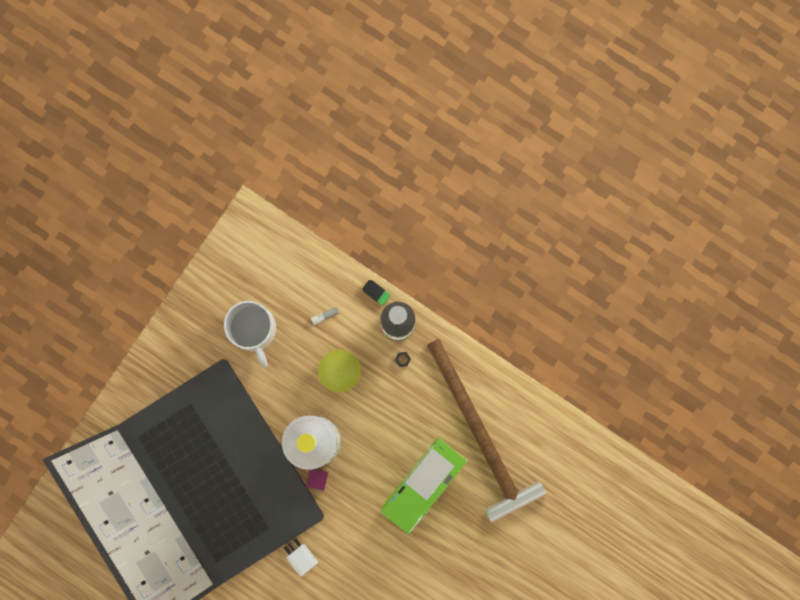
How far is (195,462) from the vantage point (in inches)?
107.76

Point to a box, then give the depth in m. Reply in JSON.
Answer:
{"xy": [423, 485], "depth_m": 2.538}

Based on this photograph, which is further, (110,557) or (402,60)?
(402,60)

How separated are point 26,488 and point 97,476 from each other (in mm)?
890

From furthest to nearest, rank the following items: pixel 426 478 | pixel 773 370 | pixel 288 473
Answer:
pixel 773 370, pixel 288 473, pixel 426 478

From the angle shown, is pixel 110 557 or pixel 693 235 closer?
pixel 110 557

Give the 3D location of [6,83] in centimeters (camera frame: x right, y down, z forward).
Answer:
(-90.3, -49.7, 352.9)

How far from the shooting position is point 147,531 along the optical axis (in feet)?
8.708

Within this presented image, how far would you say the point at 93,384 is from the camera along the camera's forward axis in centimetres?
347.2

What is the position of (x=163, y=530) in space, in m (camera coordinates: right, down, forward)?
(-0.413, 0.403, 2.687)

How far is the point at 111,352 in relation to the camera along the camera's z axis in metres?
3.478

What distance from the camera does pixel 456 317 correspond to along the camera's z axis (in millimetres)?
3485

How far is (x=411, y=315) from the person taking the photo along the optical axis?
102.96 inches

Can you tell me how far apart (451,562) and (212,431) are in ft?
1.592

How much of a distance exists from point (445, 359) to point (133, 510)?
1.986 feet

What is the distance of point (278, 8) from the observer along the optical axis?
139.54 inches

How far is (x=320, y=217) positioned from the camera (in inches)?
137.94

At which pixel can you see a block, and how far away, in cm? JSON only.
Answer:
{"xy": [317, 479], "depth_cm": 271.4}

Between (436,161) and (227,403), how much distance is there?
3.273ft
